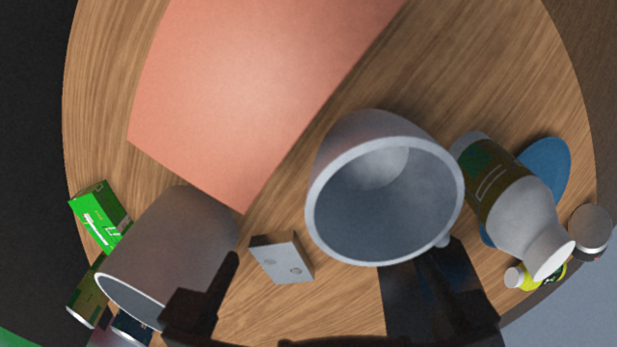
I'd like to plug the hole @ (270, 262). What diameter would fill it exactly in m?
0.013 m
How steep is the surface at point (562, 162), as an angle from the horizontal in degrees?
32 deg
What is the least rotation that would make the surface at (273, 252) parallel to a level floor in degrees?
0 deg
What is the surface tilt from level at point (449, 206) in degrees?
88 deg
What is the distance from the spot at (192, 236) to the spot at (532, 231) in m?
0.208 m
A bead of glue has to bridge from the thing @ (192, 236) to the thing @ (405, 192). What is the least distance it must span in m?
0.086 m
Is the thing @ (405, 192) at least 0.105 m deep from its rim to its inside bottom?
No
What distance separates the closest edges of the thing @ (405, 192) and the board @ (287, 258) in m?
0.057 m
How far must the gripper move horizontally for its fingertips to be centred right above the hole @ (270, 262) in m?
0.089 m
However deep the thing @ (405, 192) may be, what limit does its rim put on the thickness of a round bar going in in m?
0.072 m
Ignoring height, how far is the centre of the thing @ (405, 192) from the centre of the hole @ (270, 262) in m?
0.133 m
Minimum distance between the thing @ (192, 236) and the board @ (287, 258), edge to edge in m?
0.013 m
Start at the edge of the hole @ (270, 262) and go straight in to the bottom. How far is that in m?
0.003 m
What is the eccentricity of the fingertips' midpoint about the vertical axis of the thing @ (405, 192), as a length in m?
0.044 m
